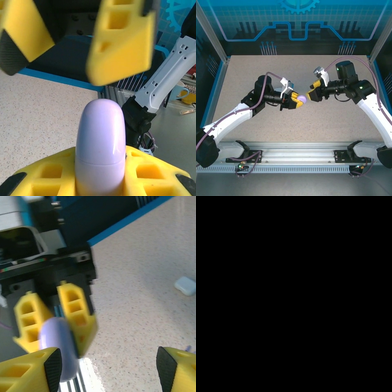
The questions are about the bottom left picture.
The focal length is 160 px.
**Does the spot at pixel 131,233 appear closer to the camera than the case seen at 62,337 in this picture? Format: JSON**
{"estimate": false}

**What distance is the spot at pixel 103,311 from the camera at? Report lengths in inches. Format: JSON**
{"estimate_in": 19.8}

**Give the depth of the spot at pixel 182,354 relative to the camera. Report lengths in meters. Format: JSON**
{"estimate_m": 0.075}

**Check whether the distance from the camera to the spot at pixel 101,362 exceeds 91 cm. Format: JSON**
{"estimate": false}

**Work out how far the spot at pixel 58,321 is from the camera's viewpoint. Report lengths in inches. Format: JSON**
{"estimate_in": 4.7}

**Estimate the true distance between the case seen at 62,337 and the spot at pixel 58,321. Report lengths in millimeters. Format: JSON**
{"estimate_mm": 13}

